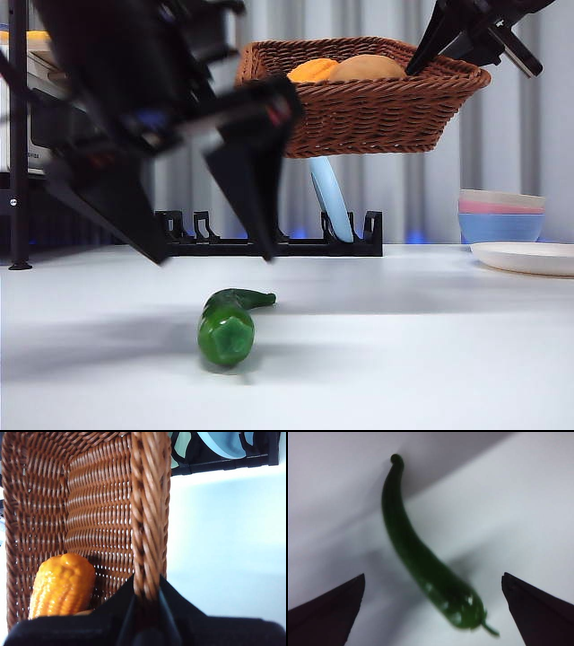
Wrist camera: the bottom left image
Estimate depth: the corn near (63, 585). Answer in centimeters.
17.2

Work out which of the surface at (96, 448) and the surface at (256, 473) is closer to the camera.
surface at (96, 448)

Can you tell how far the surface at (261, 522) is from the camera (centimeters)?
34.3

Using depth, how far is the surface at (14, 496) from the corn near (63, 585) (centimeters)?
12.0

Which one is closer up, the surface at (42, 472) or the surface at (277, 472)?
surface at (42, 472)

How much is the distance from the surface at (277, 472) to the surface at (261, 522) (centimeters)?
10.6

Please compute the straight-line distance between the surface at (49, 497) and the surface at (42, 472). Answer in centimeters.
2.8

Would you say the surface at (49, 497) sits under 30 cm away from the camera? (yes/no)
Yes.

